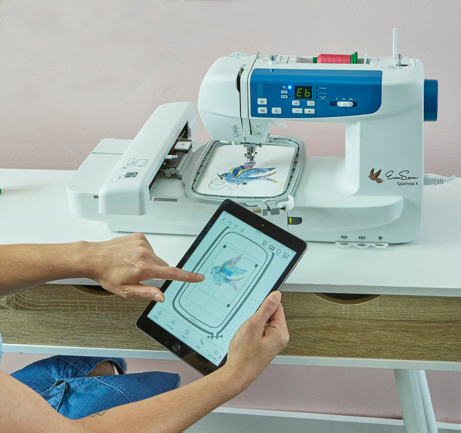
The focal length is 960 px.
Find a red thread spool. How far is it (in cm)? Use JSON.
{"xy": [334, 58], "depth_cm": 167.7}
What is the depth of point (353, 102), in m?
1.604
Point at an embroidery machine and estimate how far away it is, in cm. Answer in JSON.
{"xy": [246, 141], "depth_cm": 168.6}
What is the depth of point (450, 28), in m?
1.976
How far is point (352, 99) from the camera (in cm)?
160.3
